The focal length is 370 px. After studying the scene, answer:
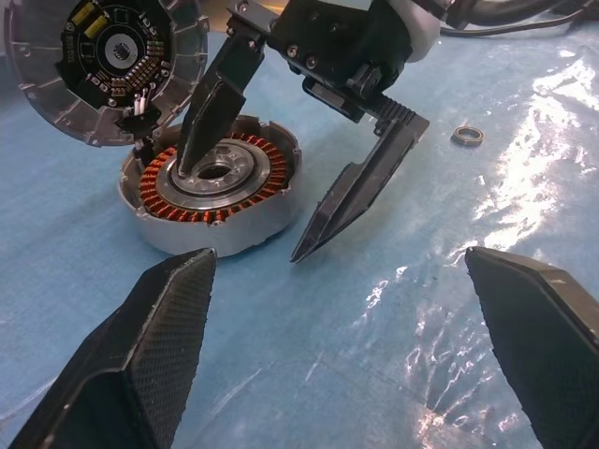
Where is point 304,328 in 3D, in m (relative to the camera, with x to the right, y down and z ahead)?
(0.001, 0.042, 0.155)

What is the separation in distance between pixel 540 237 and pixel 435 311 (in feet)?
0.25

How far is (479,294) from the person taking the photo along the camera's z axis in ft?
0.31

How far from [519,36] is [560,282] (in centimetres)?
41.0

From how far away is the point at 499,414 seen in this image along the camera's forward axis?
0.420ft

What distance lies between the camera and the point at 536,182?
0.717 feet

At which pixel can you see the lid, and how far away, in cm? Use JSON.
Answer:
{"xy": [104, 69], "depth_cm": 17.5}

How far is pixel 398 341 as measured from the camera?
0.488 ft

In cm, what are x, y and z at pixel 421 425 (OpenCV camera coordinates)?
(4.1, 6.8, 12.7)

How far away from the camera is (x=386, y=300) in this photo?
16.3cm

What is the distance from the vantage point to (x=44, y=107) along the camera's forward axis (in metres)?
0.16

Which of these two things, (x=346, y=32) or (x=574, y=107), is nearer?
(x=346, y=32)

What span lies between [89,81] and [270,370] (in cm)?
15.5

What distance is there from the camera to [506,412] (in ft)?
0.42

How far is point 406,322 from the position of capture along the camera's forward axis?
0.509 ft

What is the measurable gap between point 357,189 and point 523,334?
0.287 feet

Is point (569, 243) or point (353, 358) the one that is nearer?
point (353, 358)

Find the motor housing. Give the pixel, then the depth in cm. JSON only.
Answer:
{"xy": [211, 193], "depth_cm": 18.3}

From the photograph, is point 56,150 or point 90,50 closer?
point 90,50
